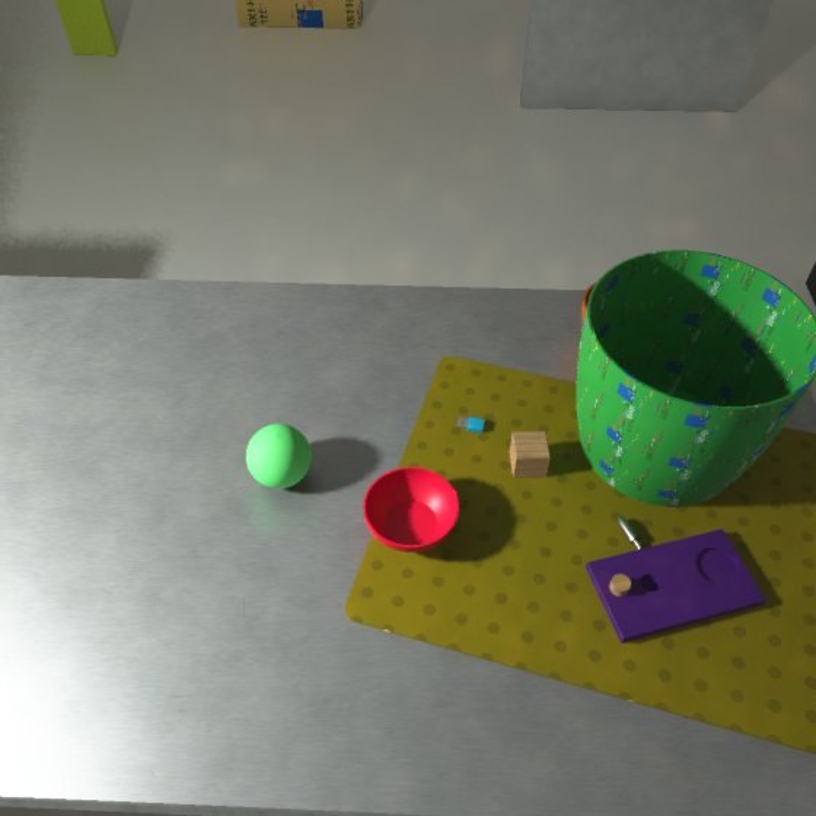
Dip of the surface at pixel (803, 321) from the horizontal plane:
89 degrees
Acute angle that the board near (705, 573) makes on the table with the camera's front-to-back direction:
75 degrees
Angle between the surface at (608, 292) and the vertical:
1 degree
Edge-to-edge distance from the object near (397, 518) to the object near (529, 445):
0.078 metres
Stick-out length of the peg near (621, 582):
0.011 metres
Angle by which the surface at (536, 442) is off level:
0 degrees
